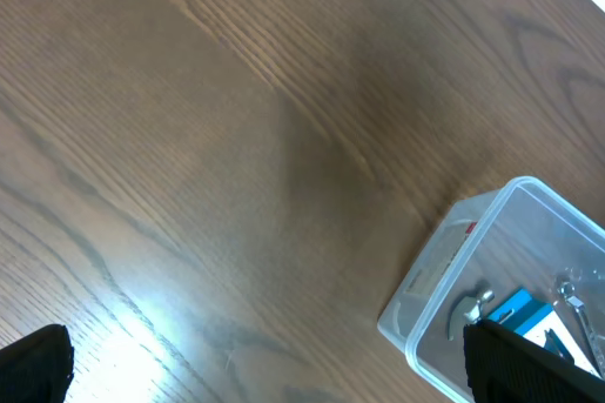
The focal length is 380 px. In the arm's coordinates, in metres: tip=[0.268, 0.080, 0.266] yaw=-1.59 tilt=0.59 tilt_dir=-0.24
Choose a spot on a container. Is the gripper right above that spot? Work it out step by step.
Container: pixel (515, 239)
Spot straight below the gripper: (237, 272)
Gap right in the image ≈ 0.294 m
Gap up in the image ≈ 0.037 m
Image right, in the arm's axes = (cos(yaw), sin(yaw)) = (cos(-1.59), sin(-1.59)) = (-0.019, -1.000)
Image up, in the arm's axes = (-sin(yaw), cos(yaw)) = (1.000, -0.019)
Move = gap right * image right + gap up * image up = 0.294 * (-0.019, -1.000) + 0.037 * (1.000, -0.019) = (0.031, -0.295) m
Target = tip + move = (0.268, 0.080) + (0.031, -0.295) = (0.299, -0.215) m
Distance to move = sqrt(0.031^2 + (-0.295)^2) = 0.297 m
Lined up (within 0.02 m)? 0.297 >= 0.02, so no
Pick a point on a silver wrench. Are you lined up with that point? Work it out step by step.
Silver wrench: pixel (566, 290)
Spot straight below the gripper: (237, 272)
Gap right in the image ≈ 0.355 m
Gap up in the image ≈ -0.019 m
Image right, in the arm's axes = (cos(yaw), sin(yaw)) = (cos(-1.59), sin(-1.59)) = (-0.019, -1.000)
Image up, in the arm's axes = (-sin(yaw), cos(yaw)) = (1.000, -0.019)
Move = gap right * image right + gap up * image up = 0.355 * (-0.019, -1.000) + (-0.019) * (1.000, -0.019) = (-0.026, -0.355) m
Target = tip + move = (0.268, 0.080) + (-0.026, -0.355) = (0.242, -0.275) m
Distance to move = sqrt((-0.026)^2 + (-0.355)^2) = 0.356 m
Lined up (within 0.02 m)? 0.356 >= 0.02, so no
